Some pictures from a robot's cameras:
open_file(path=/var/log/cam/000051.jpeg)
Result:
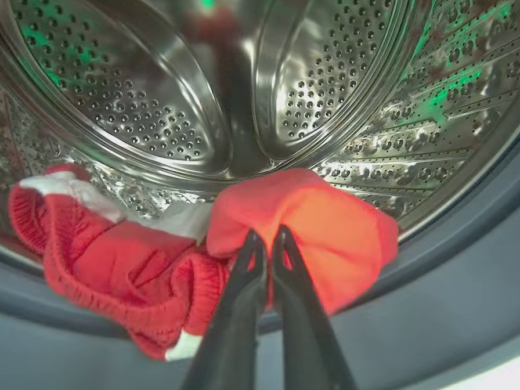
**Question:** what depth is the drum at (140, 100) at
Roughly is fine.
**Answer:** 35 cm.

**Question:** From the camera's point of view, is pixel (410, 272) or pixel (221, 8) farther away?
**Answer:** Pixel (221, 8).

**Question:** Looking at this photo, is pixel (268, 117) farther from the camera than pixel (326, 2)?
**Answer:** Yes.

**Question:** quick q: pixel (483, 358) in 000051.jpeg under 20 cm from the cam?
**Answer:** Yes.

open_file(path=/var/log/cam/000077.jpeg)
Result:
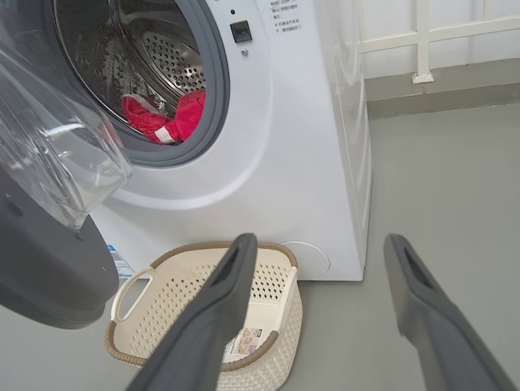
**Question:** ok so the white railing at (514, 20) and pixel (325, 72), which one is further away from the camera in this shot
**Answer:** The white railing at (514, 20).

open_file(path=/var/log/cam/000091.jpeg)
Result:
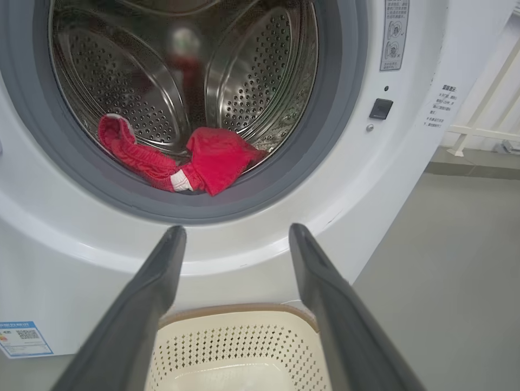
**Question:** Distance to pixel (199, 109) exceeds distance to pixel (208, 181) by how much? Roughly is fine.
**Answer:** 23 cm.

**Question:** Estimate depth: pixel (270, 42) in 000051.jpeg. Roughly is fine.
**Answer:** 34 cm.

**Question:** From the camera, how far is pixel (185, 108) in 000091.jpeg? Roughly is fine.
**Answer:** 58 cm.

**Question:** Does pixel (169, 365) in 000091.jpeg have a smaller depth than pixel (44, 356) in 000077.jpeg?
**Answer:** Yes.

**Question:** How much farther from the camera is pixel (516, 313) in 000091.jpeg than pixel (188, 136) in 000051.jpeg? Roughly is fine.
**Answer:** 37 cm.

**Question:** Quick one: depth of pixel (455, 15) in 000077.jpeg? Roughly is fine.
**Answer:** 108 cm.

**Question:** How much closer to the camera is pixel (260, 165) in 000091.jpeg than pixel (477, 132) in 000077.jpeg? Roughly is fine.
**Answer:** 55 cm.

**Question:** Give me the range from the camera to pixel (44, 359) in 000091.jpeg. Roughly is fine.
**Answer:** 40 cm.

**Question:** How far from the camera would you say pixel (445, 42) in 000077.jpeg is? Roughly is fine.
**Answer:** 118 cm.

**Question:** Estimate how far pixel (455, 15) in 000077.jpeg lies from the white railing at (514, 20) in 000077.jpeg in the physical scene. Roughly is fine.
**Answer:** 20 cm.

